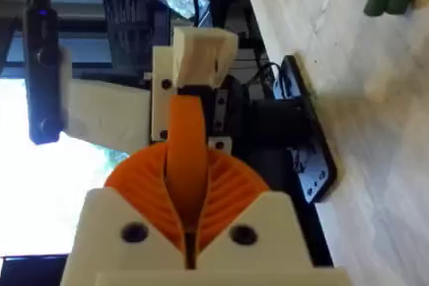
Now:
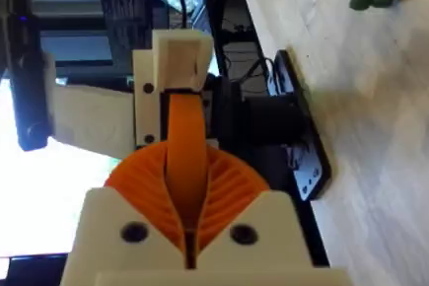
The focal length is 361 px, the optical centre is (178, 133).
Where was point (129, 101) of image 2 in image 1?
[146, 97]
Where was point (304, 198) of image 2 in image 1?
[309, 200]
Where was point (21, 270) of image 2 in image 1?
[15, 271]
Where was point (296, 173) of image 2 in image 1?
[301, 175]
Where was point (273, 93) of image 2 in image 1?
[279, 97]
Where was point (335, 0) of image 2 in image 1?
[346, 8]
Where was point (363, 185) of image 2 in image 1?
[371, 187]
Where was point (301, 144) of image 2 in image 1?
[306, 147]
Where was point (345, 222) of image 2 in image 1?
[352, 224]
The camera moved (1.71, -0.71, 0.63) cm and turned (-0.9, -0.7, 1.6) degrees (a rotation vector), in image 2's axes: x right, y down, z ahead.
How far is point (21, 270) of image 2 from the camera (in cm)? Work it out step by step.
Match in image 1: (15, 271)
Lens distortion: small
Corrected for the turn = (15, 271) rotated by (0.9, 0.7, -1.6) degrees = (25, 268)
Parallax in x = 25 - 21 = 4 px, too small to triangulate
Estimated depth: about 205.8 cm
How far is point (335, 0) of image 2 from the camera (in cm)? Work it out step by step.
Match in image 1: (346, 8)
Lens distortion: small
Corrected for the turn = (346, 8) rotated by (0.9, 0.7, -1.6) degrees = (349, -4)
Parallax in x = 349 - 335 = 14 px
Pixels from centre = 349 - 178 = 171 px
Depth = (focal length * move right - pixels from centre * move ahead) / parallax = (361 * 1.71 - 171 * 0.63) / 14 = (617.31 - 107.73) / 14 = 509.58 / 14 = 36.4 cm
